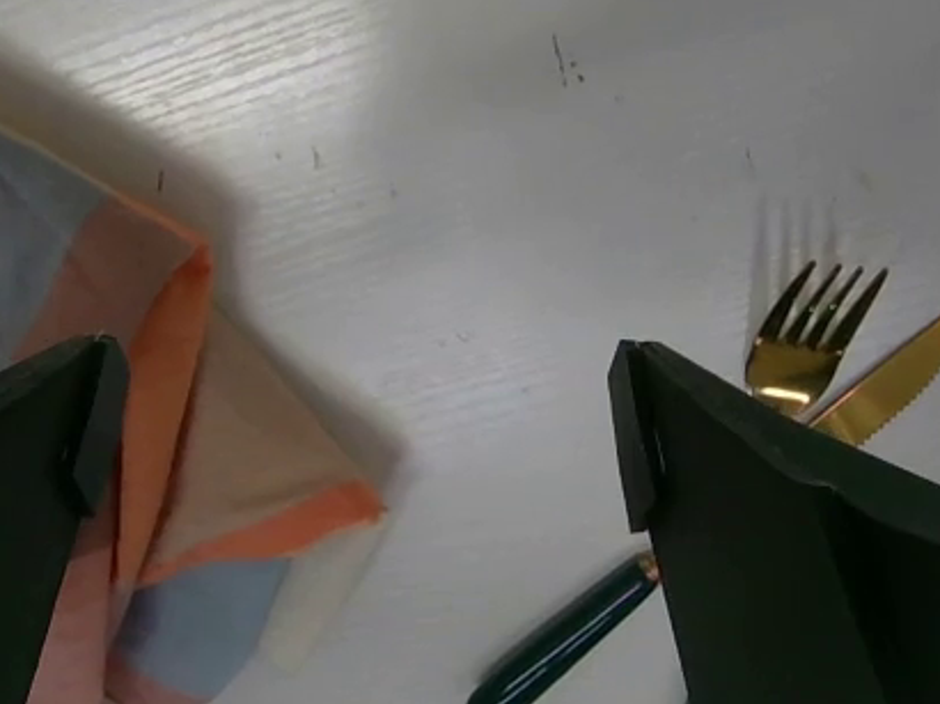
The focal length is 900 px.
The gold fork seen at [810, 331]: left or right of the hand? -> Right.
distance camera the gold fork seen at [810, 331] -> 9.7 in.
